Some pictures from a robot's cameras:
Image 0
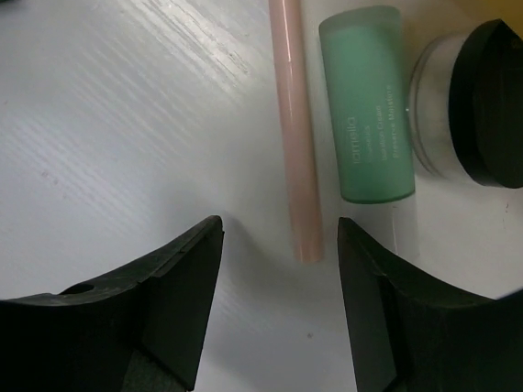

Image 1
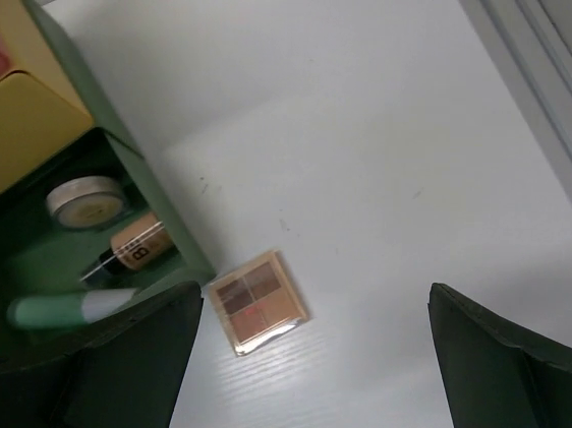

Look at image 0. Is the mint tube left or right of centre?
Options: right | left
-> right
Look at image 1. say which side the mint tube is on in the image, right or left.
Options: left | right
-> left
